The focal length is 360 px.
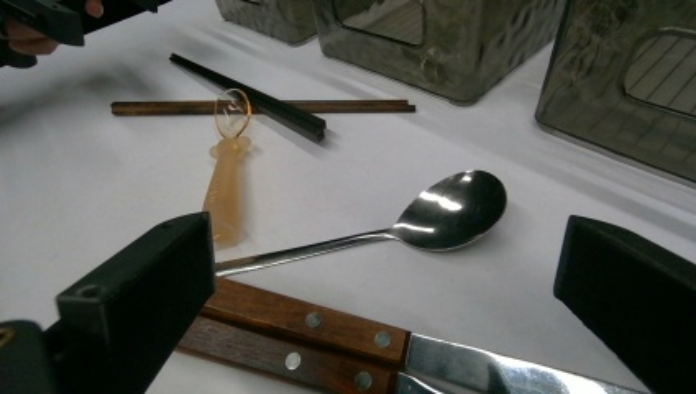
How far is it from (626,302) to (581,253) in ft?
0.042

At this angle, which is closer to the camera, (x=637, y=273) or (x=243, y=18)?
(x=637, y=273)

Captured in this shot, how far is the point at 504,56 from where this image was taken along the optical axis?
0.221 metres

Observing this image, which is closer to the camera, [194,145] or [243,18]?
[194,145]

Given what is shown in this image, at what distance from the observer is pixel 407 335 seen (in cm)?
12.9

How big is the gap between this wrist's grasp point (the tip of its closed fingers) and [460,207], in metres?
0.055

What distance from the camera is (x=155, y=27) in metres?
0.439

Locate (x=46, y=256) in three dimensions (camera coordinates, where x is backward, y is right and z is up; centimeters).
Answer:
(-20.0, -17.0, -3.4)

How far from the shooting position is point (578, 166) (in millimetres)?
177

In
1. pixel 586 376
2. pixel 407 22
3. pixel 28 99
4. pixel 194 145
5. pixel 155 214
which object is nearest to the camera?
pixel 586 376

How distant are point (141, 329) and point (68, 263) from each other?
0.177 metres

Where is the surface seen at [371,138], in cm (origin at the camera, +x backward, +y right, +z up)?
(-21.9, 1.5, 3.6)

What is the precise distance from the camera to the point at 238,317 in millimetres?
140

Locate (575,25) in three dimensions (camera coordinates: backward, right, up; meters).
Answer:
(-0.157, 0.101, 0.076)

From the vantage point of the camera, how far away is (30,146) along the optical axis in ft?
0.946

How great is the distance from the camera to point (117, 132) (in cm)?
28.0

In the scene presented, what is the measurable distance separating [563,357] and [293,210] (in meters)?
0.133

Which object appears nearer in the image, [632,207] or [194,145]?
[632,207]

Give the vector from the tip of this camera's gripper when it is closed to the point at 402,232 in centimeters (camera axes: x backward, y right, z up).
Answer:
(-5.2, 1.7, -1.0)

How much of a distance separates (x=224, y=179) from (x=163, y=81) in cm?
19.2

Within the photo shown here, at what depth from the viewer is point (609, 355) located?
0.396ft

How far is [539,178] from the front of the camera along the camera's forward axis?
0.581 feet

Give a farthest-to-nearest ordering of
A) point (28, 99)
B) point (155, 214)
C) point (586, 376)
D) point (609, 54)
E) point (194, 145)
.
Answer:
point (28, 99) > point (194, 145) > point (155, 214) > point (609, 54) > point (586, 376)

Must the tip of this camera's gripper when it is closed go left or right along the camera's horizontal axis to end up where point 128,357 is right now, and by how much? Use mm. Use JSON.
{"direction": "left", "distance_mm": 45}

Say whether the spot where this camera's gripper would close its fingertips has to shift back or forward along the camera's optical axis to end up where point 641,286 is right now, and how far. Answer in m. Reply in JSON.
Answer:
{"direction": "back", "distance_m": 0.045}

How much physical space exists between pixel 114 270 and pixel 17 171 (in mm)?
293

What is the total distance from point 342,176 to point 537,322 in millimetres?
117
